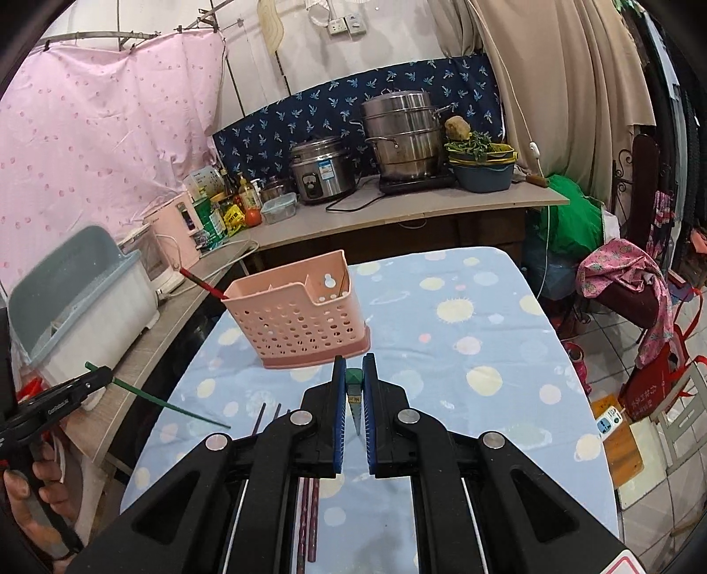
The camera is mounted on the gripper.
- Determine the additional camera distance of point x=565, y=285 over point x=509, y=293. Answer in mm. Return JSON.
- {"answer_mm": 473}
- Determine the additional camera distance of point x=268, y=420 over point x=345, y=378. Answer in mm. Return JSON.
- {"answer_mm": 238}
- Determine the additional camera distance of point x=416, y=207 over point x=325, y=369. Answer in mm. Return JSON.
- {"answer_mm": 385}
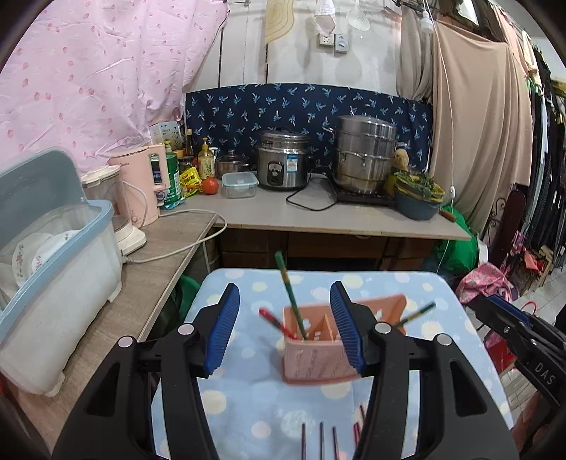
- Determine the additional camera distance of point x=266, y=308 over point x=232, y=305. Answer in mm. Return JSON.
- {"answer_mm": 339}
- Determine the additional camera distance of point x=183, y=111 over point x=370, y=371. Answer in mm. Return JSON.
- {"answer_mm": 968}
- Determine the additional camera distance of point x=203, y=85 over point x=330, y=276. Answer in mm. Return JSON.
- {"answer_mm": 497}
